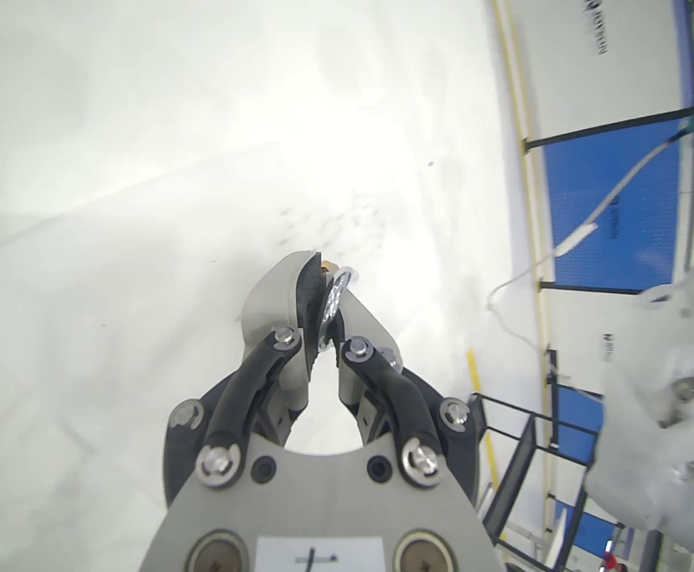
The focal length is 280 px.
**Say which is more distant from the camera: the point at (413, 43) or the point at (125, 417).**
The point at (413, 43)

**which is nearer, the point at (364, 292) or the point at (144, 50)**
The point at (144, 50)

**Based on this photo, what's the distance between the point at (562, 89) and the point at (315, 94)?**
115.8 in

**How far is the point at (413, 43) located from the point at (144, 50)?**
9.5 in

